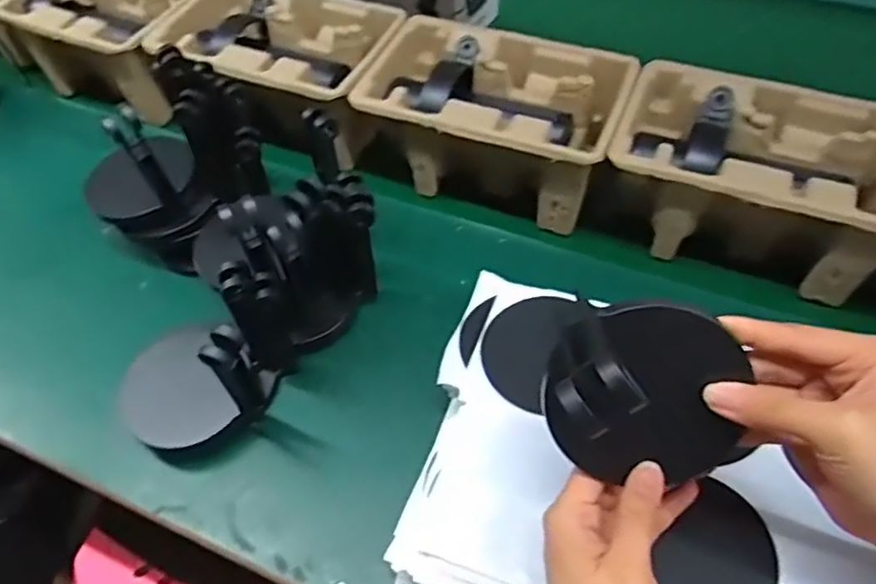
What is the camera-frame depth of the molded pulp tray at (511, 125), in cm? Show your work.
Opposite edges: (357, 81), (606, 152)
Physical span parallel to the image plane ≈ 24.5 cm
Span in the image = √((606 − 357)² + (152 − 81)²) = 259 px
Focal length ≈ 650 px
Depth = focal length × physical span ÷ span in the image = 650 × 24.5 ÷ 259 = 61.5 cm
